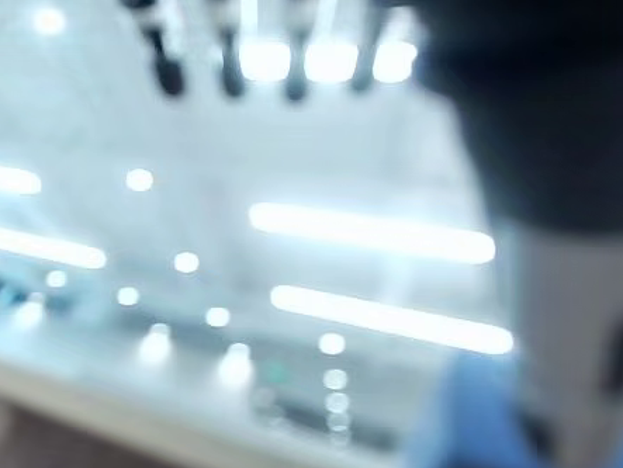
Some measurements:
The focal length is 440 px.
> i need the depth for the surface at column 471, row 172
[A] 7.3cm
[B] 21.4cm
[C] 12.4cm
A
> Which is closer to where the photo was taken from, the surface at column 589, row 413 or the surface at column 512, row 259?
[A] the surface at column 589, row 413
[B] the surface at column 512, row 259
B
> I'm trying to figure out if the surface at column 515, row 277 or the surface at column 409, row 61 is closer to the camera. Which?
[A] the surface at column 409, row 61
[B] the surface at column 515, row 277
A
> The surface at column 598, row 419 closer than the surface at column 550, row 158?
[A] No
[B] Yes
A
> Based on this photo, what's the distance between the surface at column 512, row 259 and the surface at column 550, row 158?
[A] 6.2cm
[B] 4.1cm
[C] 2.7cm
C
